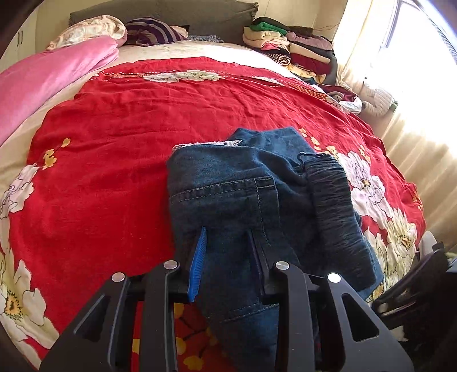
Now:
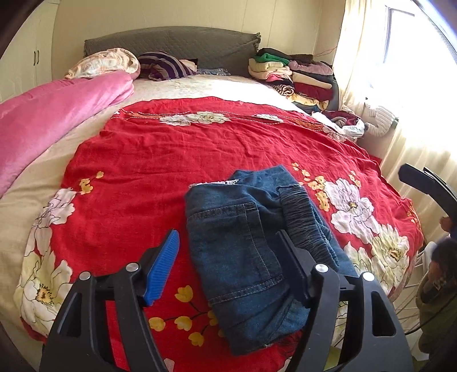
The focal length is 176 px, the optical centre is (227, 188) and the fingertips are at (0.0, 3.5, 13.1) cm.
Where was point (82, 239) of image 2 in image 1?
[38, 230]
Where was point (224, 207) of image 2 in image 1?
[226, 182]
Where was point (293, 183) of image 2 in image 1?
[309, 150]
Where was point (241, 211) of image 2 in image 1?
[252, 189]
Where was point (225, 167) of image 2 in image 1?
[222, 126]
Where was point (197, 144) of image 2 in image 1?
[186, 100]
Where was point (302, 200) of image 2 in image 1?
[339, 179]
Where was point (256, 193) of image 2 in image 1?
[270, 160]
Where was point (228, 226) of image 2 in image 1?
[232, 215]
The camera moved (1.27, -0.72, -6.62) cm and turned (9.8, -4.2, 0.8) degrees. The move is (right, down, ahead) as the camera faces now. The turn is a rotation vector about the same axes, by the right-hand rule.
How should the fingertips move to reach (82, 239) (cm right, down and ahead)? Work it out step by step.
Same point in image 1: (38, 230)
Lens distortion: too large to triangulate
Depth by eye ~ 15.7 cm
Right of the camera ~ -18.2 cm
Down from the camera ~ 6.4 cm
From the fingertips = (right, down, depth) - fingertips = (-18.2, 6.4, 15.7) - (0.0, 3.5, 13.1) = (-18.2, 2.9, 2.6) cm
Between the fingers? no
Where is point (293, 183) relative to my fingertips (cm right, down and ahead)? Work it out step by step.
Same point in image 1: (309, 150)
Lens distortion: too large to triangulate
Depth by eye ~ 24.8 cm
Right of the camera ~ 9.8 cm
Down from the camera ~ -0.8 cm
From the fingertips = (right, down, depth) - fingertips = (9.8, -0.8, 24.8) - (0.0, 3.5, 13.1) = (9.8, -4.3, 11.7) cm
Between the fingers? no
